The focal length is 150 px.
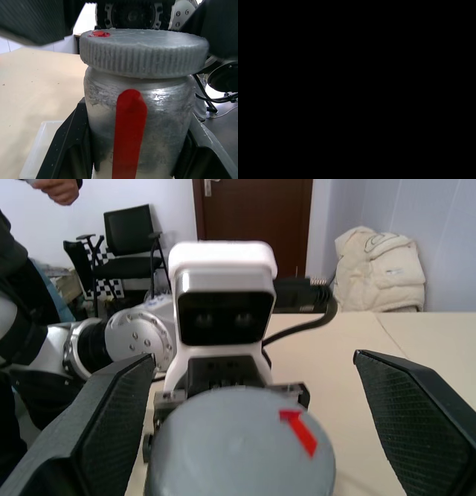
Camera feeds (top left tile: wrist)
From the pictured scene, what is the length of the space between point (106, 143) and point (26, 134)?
274 millimetres

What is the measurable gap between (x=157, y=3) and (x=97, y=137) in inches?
3.35

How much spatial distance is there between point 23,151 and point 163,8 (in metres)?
0.276

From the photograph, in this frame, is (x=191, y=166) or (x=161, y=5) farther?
(x=161, y=5)

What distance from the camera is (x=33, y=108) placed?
0.343 meters

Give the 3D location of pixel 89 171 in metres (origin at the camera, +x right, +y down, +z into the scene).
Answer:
(-0.013, 0.036, 0.067)

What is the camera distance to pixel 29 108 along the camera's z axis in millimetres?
343

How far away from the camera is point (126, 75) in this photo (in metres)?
0.052

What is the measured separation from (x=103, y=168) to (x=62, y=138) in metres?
0.023

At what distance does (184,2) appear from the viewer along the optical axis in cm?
15.2

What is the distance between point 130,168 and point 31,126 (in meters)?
0.291

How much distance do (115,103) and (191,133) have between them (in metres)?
0.034

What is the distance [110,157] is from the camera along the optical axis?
2.46 inches

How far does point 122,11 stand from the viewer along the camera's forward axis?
0.336ft

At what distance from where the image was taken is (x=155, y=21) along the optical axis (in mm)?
101

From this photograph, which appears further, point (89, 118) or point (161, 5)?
point (161, 5)

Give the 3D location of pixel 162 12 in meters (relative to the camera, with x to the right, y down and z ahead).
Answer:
(0.027, -0.049, 0.096)

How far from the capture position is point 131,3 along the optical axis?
9.8 cm

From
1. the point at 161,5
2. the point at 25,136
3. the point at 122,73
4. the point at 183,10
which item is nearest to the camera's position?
the point at 122,73

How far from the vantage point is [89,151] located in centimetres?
6.5

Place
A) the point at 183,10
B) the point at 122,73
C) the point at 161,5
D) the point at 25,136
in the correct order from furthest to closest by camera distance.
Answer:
the point at 25,136 → the point at 183,10 → the point at 161,5 → the point at 122,73

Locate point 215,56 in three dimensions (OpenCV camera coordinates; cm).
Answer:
(3.5, -1.2, 5.6)
